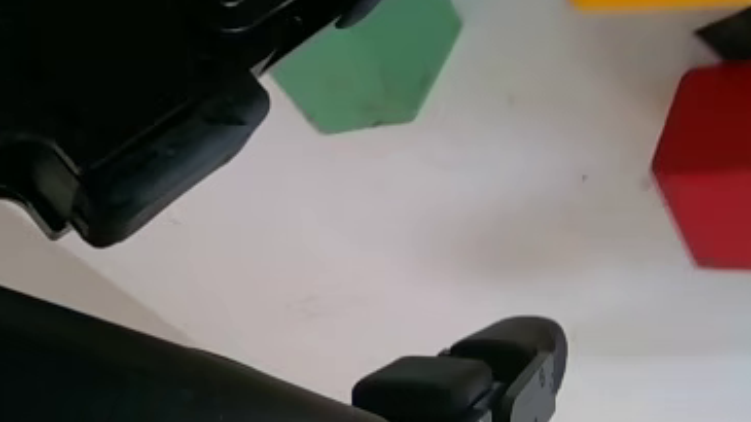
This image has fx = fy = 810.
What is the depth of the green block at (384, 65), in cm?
28.6
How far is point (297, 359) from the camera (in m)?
0.62
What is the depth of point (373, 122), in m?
0.28
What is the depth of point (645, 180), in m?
0.31
